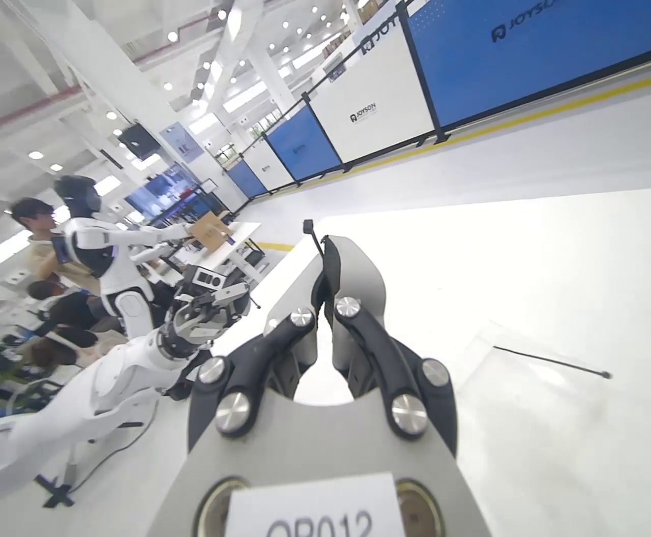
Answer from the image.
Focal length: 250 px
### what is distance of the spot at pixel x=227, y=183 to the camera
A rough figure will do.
4.3 m

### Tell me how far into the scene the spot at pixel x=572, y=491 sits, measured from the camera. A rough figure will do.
0.2 m

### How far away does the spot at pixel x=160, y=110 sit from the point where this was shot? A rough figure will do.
3.3 m

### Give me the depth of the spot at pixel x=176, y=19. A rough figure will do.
3.7 m

